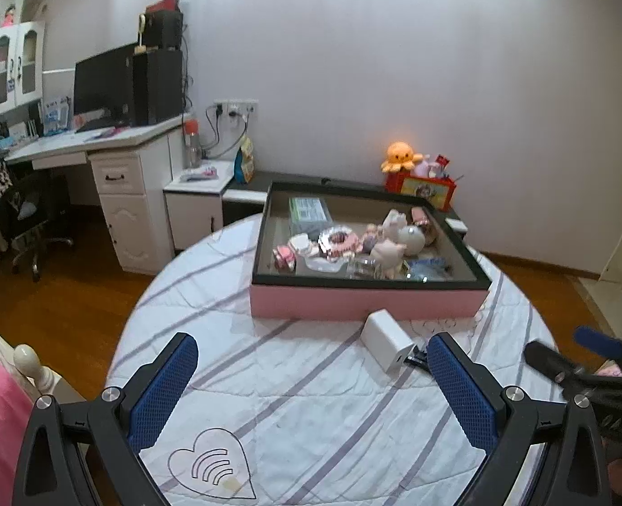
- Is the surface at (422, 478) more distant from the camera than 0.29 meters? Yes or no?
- No
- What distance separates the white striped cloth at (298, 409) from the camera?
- 0.207 meters
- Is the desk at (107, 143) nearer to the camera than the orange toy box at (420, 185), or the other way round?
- The desk
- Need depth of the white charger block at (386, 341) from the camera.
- 0.240 meters
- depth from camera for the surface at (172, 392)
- 0.080 meters
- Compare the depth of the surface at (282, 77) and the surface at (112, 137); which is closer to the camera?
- The surface at (112, 137)
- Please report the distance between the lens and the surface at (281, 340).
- 0.265 meters
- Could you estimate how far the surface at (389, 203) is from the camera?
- 0.469 meters
